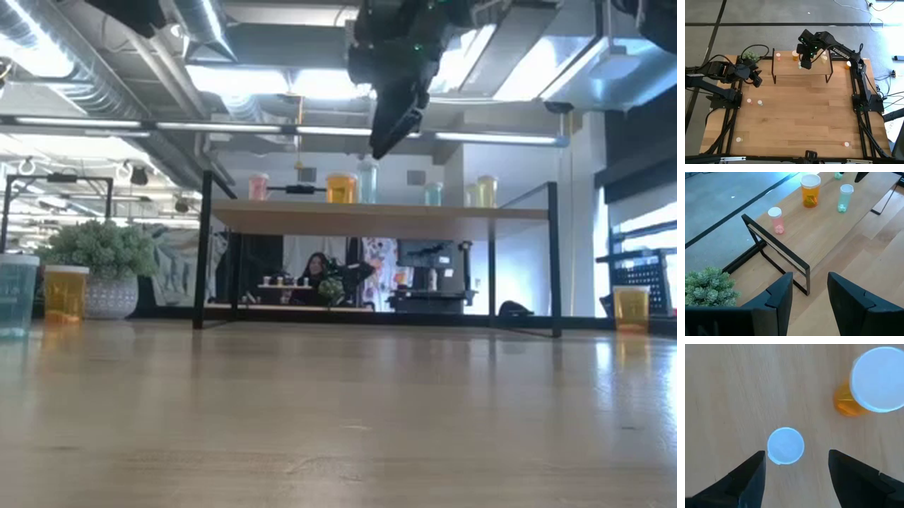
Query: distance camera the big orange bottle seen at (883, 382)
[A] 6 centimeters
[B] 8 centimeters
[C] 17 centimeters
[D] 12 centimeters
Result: D
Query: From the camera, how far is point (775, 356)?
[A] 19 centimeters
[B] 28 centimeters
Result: A
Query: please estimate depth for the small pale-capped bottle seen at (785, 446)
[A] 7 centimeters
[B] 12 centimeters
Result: B
